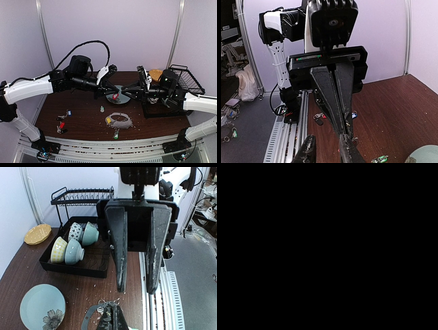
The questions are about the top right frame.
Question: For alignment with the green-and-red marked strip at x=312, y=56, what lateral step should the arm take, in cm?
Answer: Left by 1.7 cm.

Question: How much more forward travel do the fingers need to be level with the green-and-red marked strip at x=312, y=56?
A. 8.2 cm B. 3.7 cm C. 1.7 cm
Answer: A.

